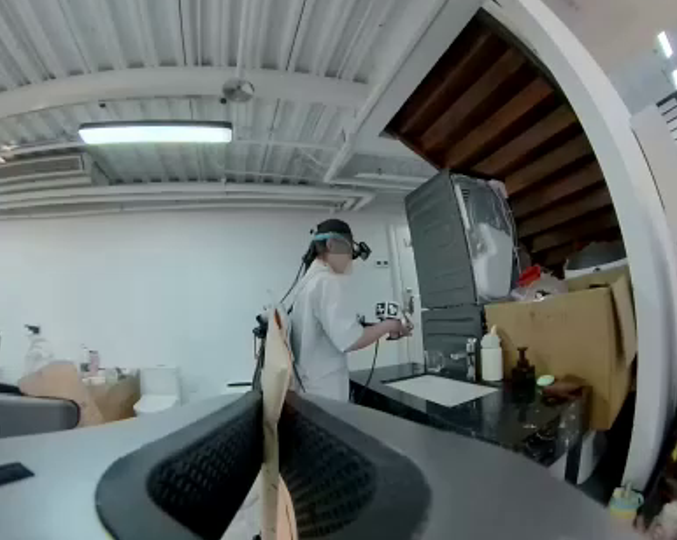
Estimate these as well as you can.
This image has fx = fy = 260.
the spot at pixel 367,153 compared to the spot at pixel 486,276, nearer: The spot at pixel 486,276
estimated depth of the spot at pixel 139,323: 2.24 m
estimated 3D distance, the spot at pixel 65,193 to the spot at pixel 139,323: 1.61 m
